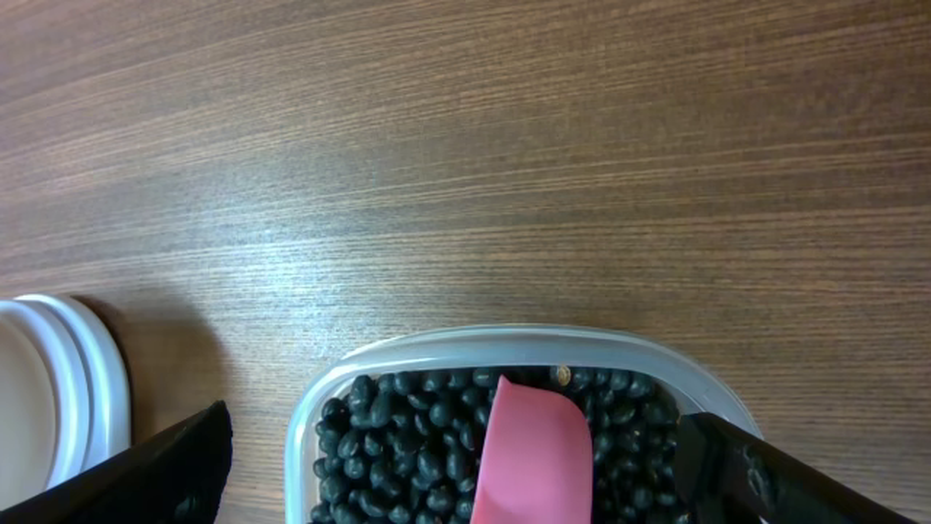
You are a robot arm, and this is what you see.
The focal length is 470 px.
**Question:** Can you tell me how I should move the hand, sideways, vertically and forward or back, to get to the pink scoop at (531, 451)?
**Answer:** 2.3 centimeters right, 4.8 centimeters down, 4.1 centimeters forward

